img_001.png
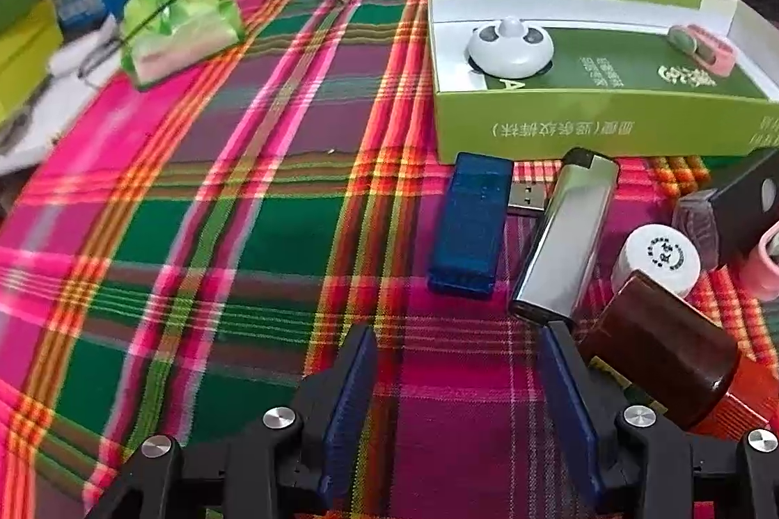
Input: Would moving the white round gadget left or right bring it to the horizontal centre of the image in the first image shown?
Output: Left
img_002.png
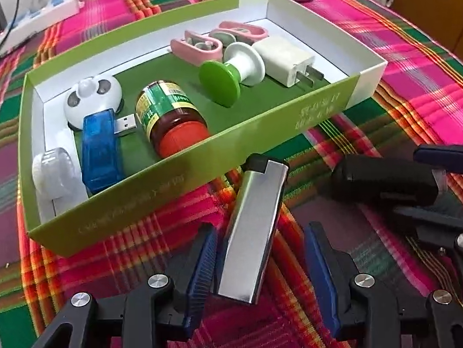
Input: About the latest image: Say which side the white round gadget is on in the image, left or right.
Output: Left
